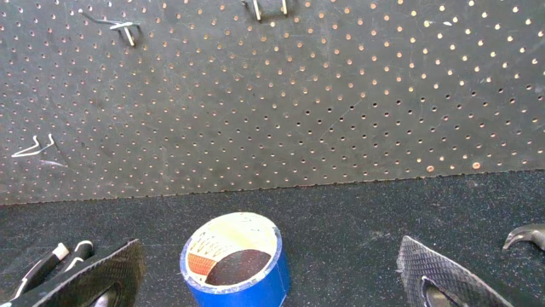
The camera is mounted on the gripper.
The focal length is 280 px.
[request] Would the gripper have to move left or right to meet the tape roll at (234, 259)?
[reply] left
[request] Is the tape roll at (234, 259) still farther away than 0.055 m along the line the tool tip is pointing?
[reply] yes
